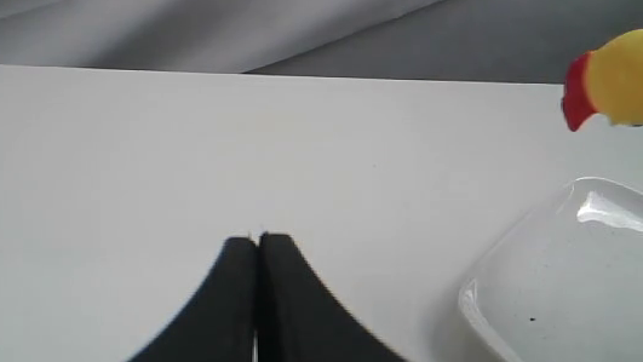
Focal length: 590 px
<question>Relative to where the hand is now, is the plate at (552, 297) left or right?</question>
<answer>right</answer>
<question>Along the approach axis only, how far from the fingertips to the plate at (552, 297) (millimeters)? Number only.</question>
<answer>224</answer>
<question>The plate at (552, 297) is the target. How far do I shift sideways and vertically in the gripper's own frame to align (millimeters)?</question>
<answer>189 right, 154 down</answer>
